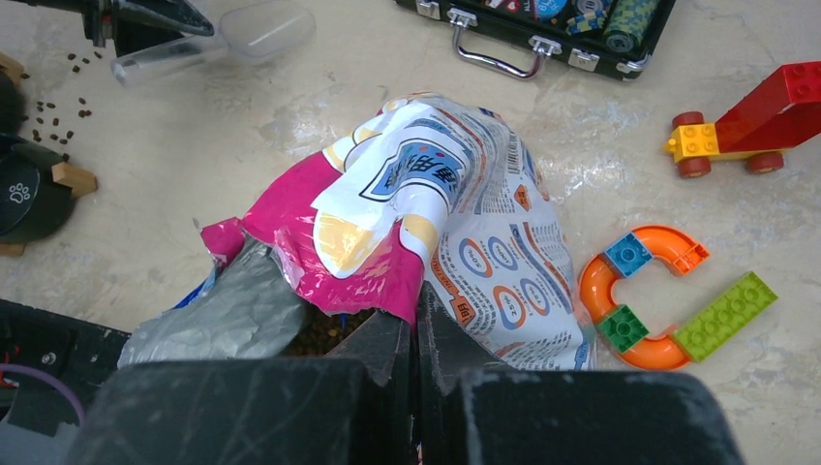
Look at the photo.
The length of the green brick at (747, 297) is about 10 centimeters.
From the lens, the green brick at (747, 297) is about 38 centimeters away.
